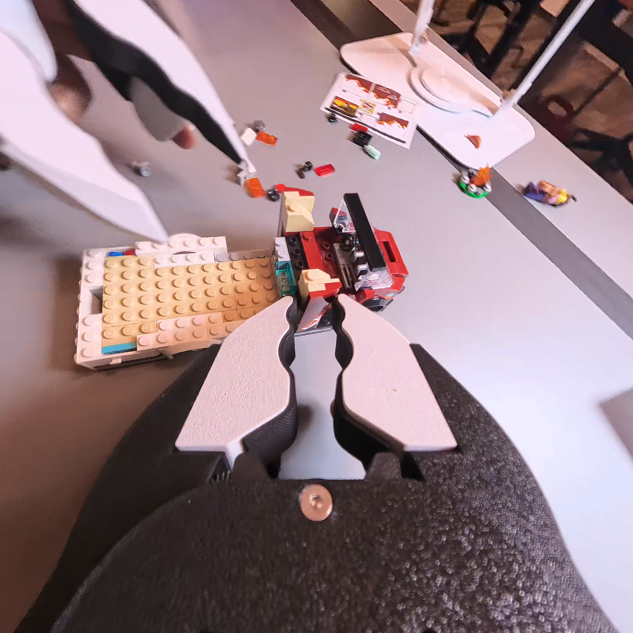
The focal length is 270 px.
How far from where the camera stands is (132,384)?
141 mm

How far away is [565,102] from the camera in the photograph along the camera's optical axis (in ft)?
4.780

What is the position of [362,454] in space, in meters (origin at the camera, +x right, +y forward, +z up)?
(0.013, 0.072, -0.037)

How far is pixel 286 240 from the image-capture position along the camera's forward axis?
14.8cm

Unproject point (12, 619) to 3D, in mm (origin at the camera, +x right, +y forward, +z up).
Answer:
(-117, 102, -117)

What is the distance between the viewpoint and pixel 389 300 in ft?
0.527

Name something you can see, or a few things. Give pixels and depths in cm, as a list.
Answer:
- tan studded bed [178,291]: 14.6 cm
- dark red cab [359,260]: 14.5 cm

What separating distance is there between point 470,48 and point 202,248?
9.044 feet

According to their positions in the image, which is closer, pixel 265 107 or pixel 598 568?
pixel 598 568

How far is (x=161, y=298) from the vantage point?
141mm

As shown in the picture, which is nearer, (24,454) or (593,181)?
(24,454)

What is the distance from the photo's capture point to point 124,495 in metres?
0.054

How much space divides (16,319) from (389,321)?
8.57 inches

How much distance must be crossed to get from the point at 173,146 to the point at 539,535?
0.929ft

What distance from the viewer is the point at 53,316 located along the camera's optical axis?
0.480 feet

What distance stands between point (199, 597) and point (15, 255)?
0.688 ft

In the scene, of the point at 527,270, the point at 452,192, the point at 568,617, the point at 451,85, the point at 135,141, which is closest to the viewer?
the point at 568,617

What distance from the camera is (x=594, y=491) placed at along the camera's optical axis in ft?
0.561
